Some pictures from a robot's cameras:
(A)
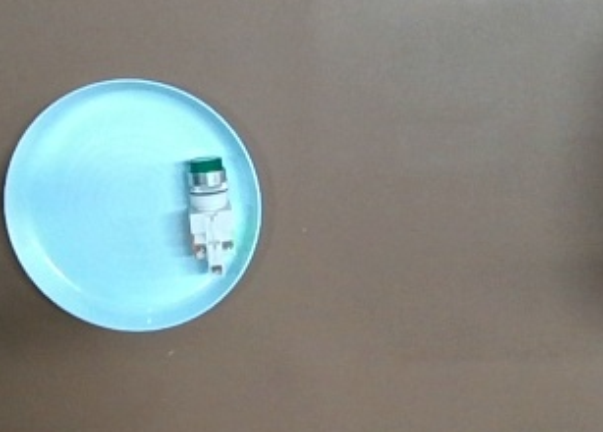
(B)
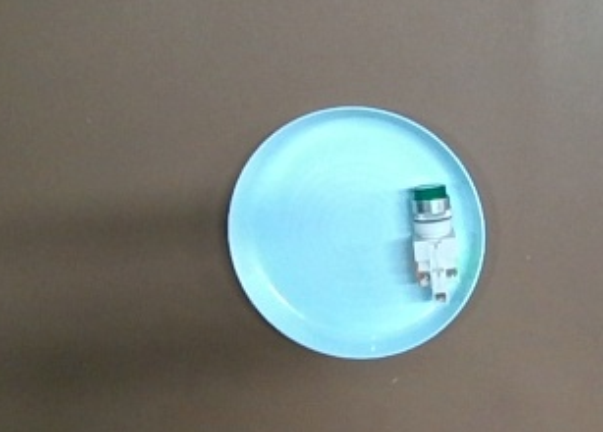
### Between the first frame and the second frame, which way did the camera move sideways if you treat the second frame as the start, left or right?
right

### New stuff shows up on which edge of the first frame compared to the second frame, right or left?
right

